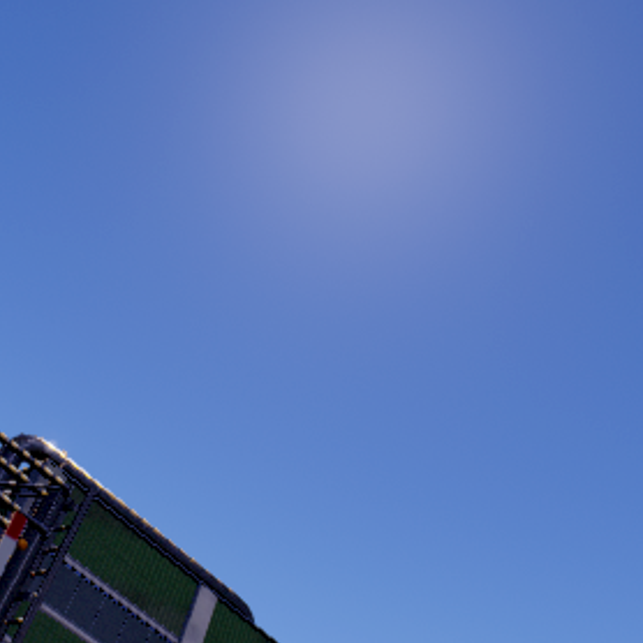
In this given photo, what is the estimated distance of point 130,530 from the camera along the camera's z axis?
87.2 ft

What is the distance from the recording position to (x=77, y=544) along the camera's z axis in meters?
24.6

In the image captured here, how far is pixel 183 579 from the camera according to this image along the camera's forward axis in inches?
1094

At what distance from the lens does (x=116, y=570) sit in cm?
2553

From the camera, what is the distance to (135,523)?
90.9ft

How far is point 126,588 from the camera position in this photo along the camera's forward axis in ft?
83.9

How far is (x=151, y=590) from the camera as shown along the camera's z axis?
26.4m

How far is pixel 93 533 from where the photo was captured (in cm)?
2528
